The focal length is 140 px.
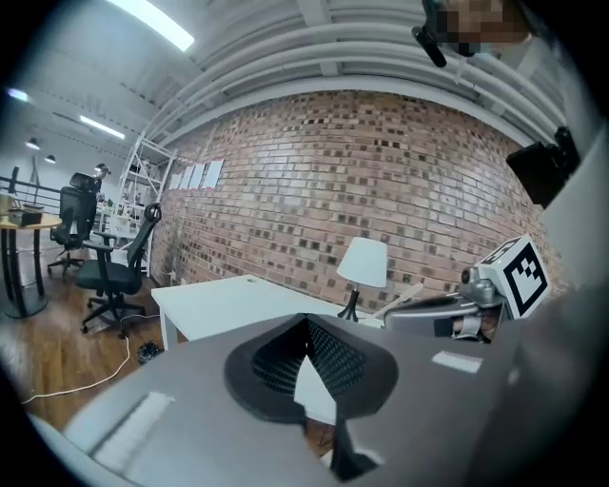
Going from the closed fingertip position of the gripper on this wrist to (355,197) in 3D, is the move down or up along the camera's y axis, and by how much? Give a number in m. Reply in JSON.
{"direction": "up", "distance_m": 0.306}

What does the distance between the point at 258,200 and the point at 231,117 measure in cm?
124.1

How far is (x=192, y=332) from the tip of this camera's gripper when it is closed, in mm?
382

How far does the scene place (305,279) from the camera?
0.81 m

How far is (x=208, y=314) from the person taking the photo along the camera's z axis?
1.249 ft

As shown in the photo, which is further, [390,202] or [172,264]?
[172,264]

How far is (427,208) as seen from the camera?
631mm

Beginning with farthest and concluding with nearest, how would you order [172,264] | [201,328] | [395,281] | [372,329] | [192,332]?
1. [172,264]
2. [395,281]
3. [201,328]
4. [192,332]
5. [372,329]

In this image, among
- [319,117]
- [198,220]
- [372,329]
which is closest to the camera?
[372,329]

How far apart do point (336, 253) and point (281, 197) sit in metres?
0.50

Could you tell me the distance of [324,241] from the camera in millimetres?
794

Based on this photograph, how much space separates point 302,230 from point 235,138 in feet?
3.82

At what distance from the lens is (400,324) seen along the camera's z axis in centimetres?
12.3

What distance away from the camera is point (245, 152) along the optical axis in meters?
1.05

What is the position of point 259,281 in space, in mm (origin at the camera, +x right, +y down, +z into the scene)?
(-266, 239, 840)

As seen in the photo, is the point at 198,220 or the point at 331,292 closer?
the point at 331,292

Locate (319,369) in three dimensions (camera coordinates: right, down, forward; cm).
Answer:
(1.1, 8.6, 7.8)

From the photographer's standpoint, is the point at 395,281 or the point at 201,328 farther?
the point at 395,281

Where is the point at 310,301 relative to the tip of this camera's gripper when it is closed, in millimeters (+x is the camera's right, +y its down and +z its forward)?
(32, 254, 589)

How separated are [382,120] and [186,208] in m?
1.91

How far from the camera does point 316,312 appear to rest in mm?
592

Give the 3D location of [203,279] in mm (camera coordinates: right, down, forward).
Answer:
(-871, 326, 1087)

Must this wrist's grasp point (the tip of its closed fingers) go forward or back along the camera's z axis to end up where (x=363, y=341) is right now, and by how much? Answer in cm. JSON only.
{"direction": "back", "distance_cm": 5.1}

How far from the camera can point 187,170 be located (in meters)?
1.35

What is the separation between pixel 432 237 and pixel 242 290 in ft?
3.35

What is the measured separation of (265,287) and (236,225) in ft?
1.74

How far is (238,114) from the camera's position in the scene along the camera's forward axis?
117.7cm
